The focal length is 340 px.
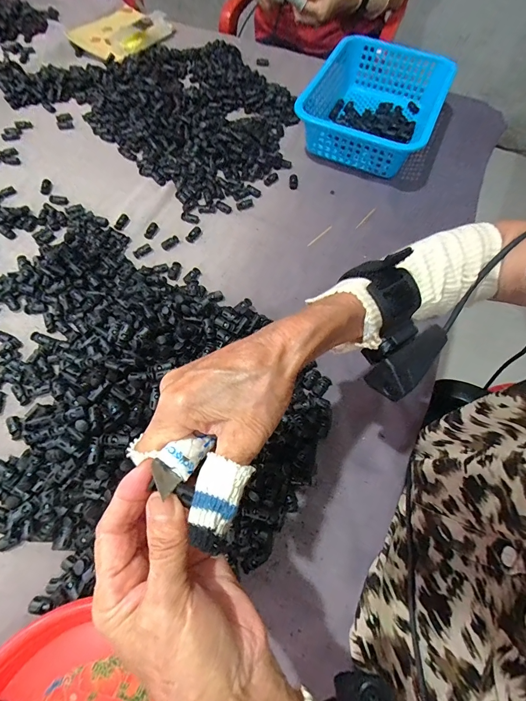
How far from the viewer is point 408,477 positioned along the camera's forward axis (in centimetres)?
38.9

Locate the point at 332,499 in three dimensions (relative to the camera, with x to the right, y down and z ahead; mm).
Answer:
(76, 165, 381)

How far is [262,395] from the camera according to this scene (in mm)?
191

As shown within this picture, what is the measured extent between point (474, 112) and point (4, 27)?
3.302 ft

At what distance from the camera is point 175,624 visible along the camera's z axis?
0.152 m

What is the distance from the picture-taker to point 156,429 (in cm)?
19.2

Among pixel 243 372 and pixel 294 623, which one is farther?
pixel 294 623

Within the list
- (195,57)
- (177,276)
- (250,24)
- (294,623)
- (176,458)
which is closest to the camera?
(176,458)

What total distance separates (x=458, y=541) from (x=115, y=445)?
32.5 cm

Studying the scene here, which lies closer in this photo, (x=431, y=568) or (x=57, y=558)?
(x=431, y=568)

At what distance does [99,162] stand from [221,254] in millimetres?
309

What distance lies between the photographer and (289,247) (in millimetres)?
544

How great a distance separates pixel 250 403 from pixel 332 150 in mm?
575

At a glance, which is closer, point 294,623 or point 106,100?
point 294,623

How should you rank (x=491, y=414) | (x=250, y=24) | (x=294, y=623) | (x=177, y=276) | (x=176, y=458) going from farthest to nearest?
(x=250, y=24) > (x=177, y=276) > (x=294, y=623) > (x=491, y=414) > (x=176, y=458)

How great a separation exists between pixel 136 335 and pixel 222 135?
416mm

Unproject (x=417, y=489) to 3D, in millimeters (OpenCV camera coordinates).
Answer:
(160, 143, 354)

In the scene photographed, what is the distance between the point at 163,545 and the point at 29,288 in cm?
44.3

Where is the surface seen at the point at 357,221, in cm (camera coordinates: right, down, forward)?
(15.4, -21.1, 56.3)

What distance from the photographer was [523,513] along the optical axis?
0.234m

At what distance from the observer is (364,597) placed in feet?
1.060

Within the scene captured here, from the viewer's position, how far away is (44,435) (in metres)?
0.366

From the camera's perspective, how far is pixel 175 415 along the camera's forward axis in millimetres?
187
